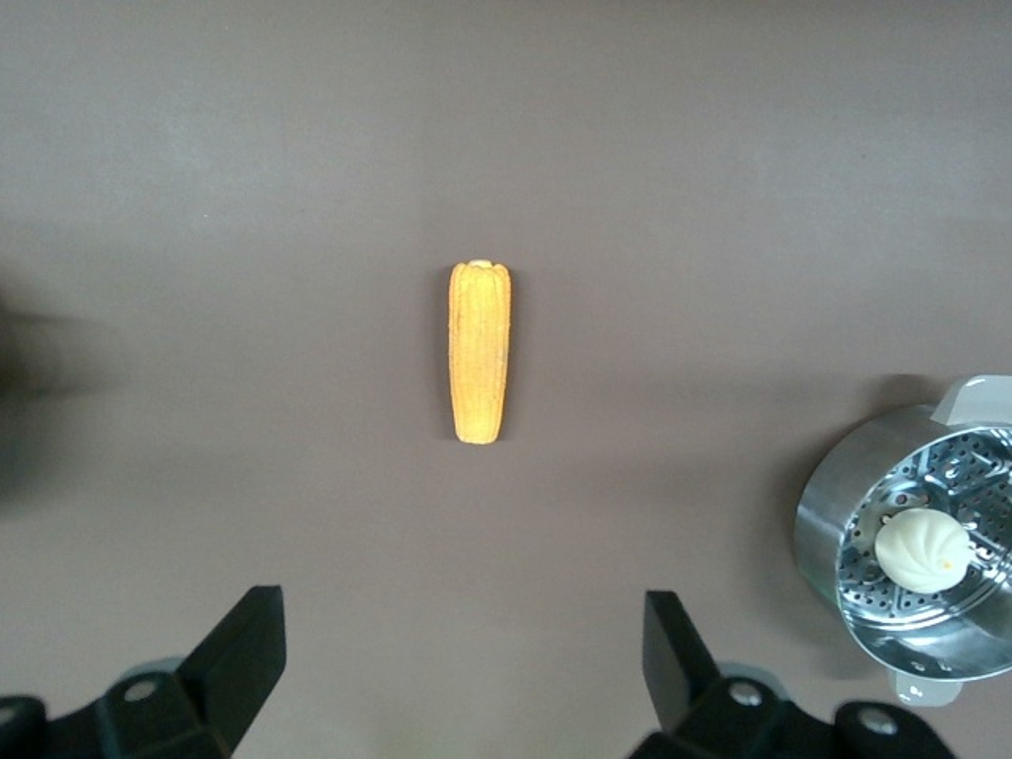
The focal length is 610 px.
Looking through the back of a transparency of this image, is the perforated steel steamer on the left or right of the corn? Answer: Left
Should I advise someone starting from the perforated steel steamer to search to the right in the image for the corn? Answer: No
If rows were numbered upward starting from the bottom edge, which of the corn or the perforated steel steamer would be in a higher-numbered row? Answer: The corn
